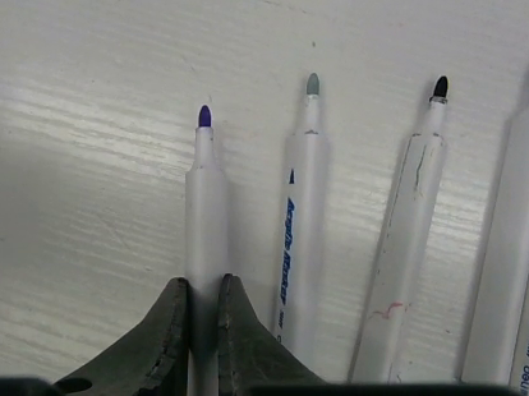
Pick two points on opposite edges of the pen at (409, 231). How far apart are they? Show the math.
Real size: about 1.3 cm
Opposite edges: (384, 226), (426, 235)
Size in the image = sqrt((426 - 384)^2 + (235 - 226)^2) = 43 px
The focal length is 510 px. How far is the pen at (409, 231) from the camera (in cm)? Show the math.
Distance = focal length * real size / size in the image = 510 * 1.3 / 43 = 15.4 cm
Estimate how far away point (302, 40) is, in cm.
16.3
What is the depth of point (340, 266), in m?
0.163
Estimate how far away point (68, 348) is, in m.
0.169
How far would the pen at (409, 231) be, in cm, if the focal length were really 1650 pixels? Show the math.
Distance = focal length * real size / size in the image = 1650 * 1.3 / 43 = 49.9 cm
